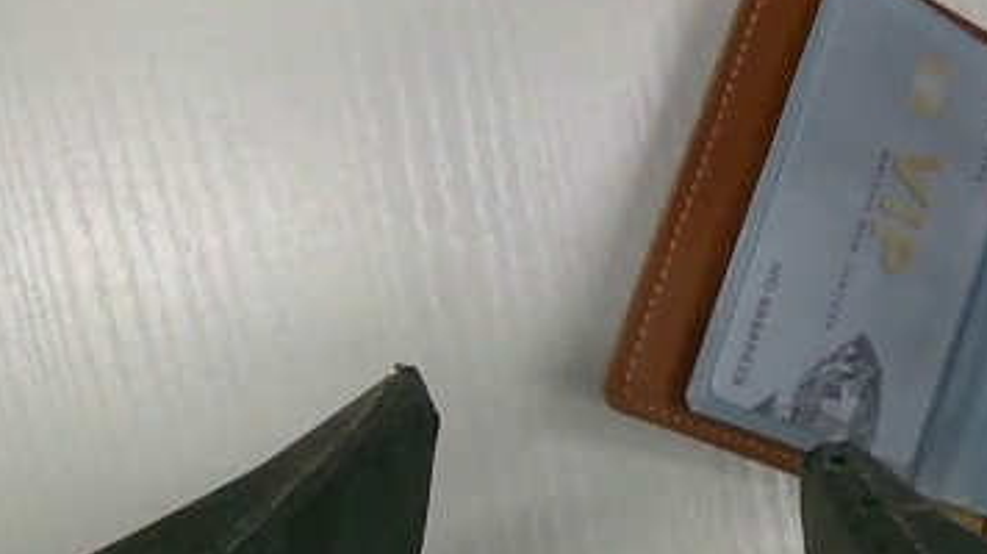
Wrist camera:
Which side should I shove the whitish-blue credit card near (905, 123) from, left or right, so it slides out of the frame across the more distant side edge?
Right.
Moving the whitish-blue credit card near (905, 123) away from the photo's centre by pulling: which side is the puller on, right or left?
Right.
